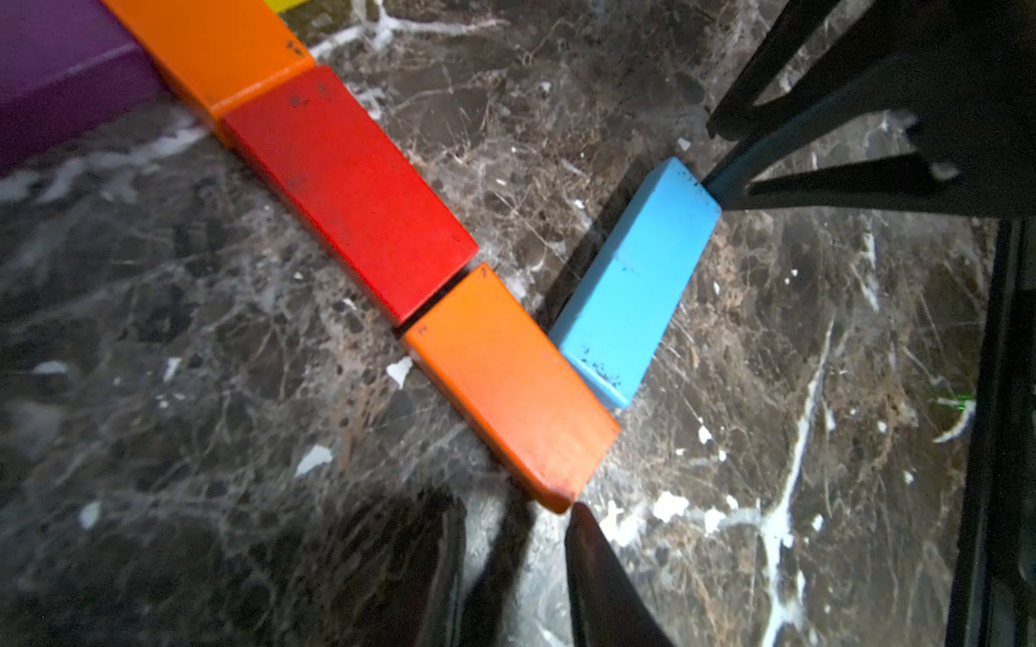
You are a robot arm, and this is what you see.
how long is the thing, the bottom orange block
6.1 centimeters.

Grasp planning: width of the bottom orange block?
3.0 centimeters.

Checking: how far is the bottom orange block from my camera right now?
9.5 centimeters.

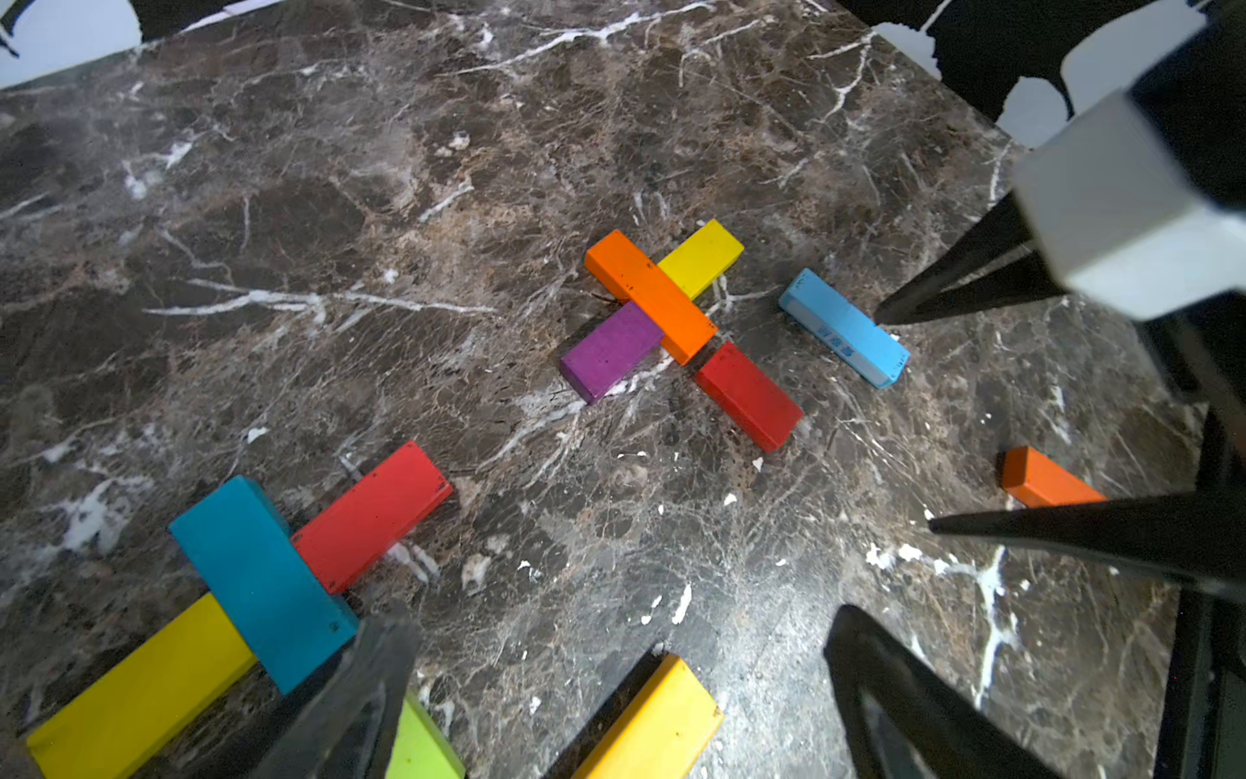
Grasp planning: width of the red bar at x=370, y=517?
3.0 centimeters.

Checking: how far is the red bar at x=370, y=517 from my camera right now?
19.3 centimeters.

